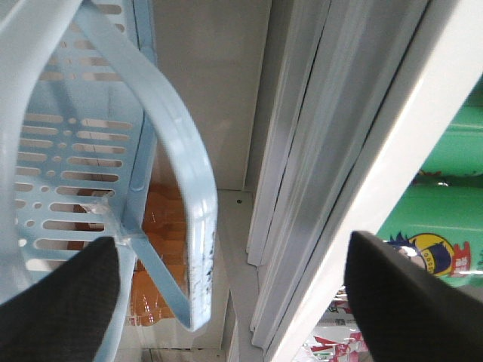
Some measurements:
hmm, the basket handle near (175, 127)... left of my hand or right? left
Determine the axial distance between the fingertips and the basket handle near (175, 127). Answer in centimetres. 1.3 centimetres
